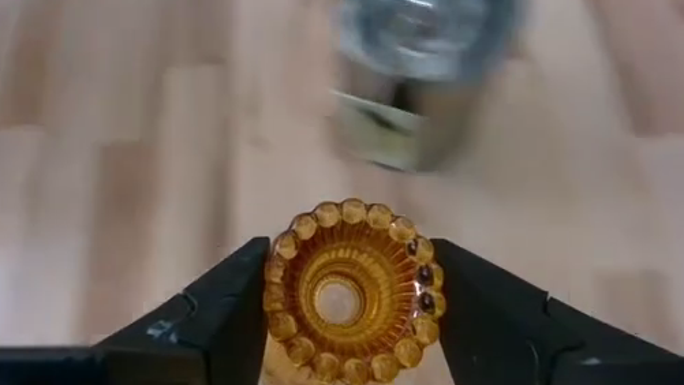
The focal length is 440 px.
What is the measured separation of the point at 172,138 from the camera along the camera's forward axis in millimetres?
261

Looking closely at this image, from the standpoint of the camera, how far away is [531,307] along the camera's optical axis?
0.072m

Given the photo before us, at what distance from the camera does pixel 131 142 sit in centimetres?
26.2

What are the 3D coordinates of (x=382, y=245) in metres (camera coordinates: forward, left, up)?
(0.096, -0.009, -0.011)

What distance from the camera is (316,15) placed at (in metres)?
0.288

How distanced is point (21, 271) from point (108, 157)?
8.0 cm

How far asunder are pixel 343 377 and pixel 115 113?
24.9 centimetres

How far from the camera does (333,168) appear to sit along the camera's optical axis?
250 mm

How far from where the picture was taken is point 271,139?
0.258 metres

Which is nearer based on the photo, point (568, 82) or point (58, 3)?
point (568, 82)

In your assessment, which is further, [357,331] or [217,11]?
[217,11]

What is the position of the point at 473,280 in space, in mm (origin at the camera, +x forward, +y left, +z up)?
(83, -24, -16)

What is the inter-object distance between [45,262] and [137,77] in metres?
0.127

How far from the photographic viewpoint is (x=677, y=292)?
21.9 centimetres

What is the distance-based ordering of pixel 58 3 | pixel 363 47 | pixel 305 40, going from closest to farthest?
pixel 363 47, pixel 305 40, pixel 58 3

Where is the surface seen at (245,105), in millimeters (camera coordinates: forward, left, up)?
(267, 59, 53)

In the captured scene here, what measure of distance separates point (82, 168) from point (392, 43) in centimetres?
20.2

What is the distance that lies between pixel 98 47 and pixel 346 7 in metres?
0.203

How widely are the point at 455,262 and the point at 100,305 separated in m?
0.210

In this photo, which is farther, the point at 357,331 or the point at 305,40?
the point at 305,40

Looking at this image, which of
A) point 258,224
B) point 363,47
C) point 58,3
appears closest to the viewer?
point 363,47

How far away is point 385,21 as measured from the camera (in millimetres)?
173

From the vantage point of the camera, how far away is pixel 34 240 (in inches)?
9.55
